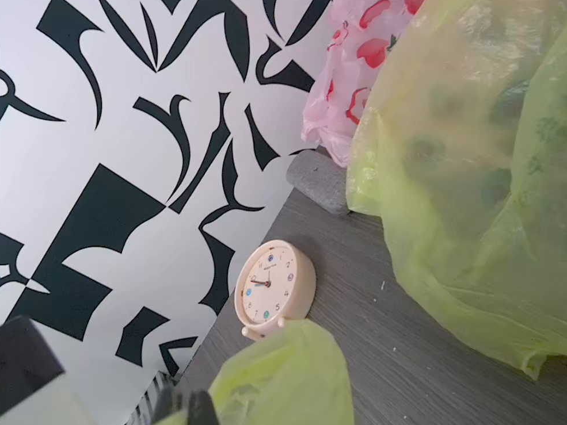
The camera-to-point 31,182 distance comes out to 516 mm.
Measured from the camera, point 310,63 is 718 mm away.
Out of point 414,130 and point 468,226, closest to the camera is point 468,226.
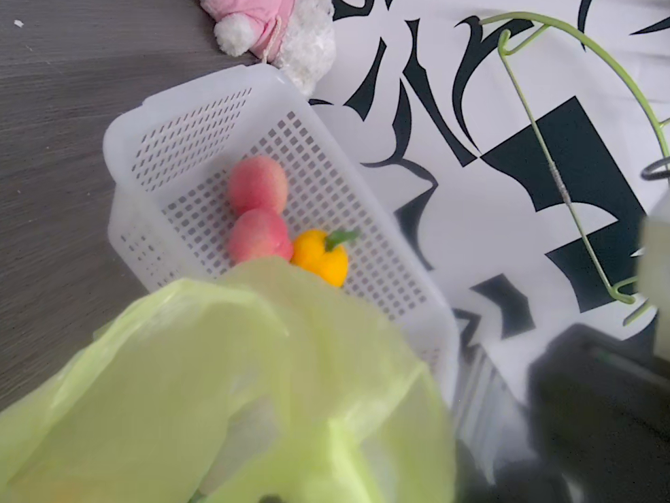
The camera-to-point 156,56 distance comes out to 503 mm.
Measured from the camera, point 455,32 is 679 mm away.
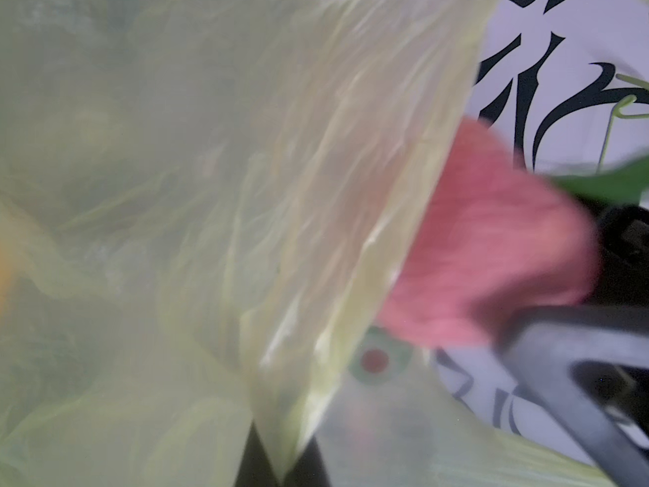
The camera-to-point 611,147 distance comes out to 572 mm.
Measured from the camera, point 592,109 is 570 mm away.
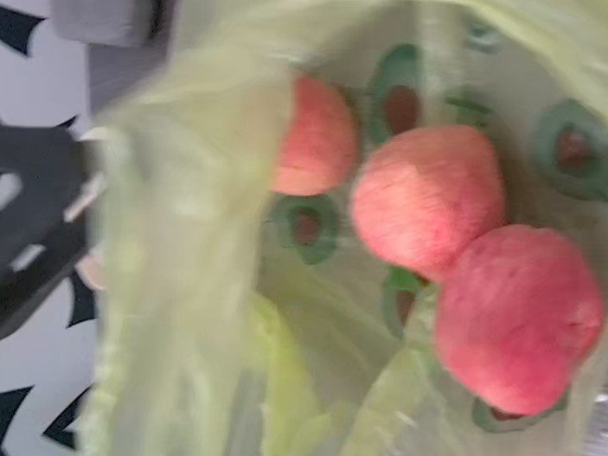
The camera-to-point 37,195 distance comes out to 172 mm.
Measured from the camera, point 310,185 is 290 mm away.
